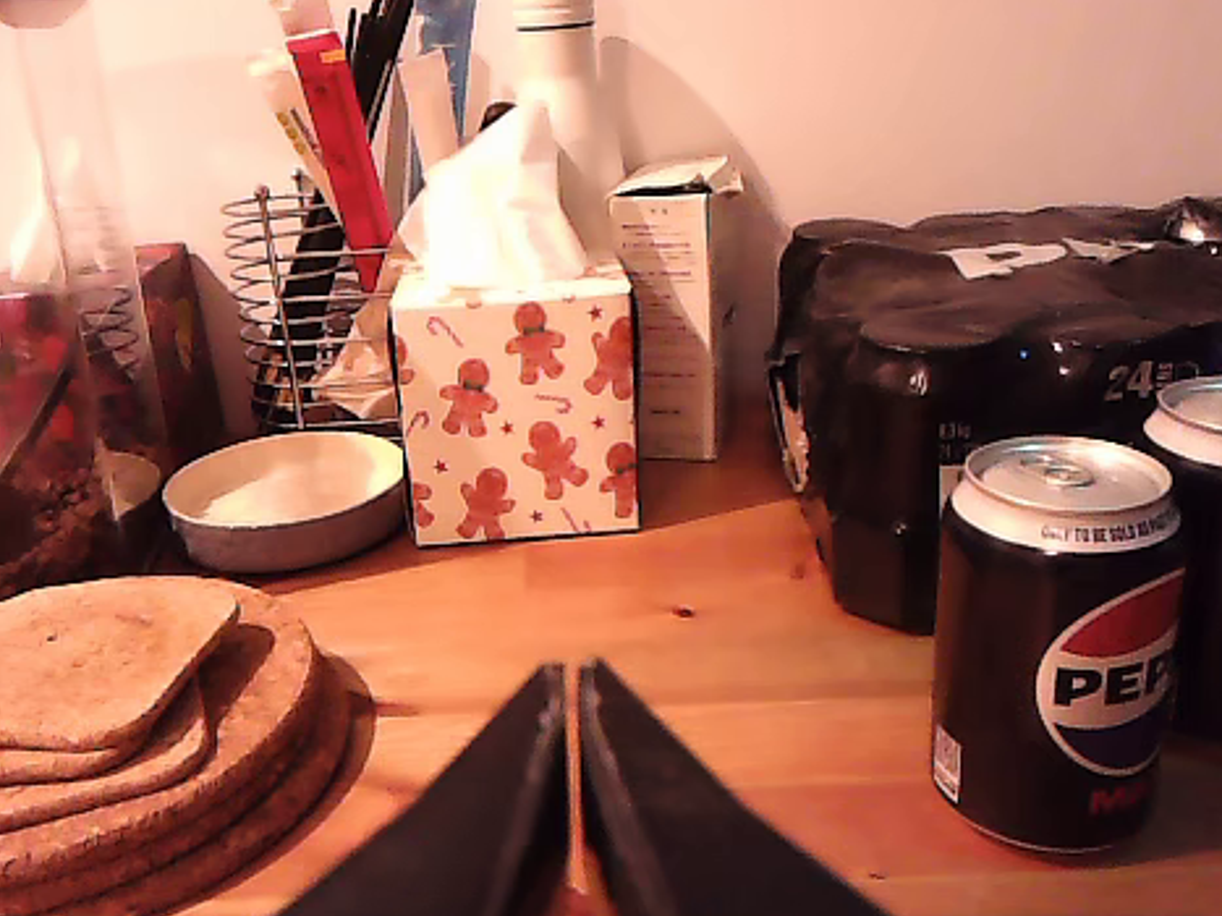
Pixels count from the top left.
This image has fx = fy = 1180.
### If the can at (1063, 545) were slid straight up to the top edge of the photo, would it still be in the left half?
no

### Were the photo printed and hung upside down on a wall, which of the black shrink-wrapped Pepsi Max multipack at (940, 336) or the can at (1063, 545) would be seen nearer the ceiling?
the can

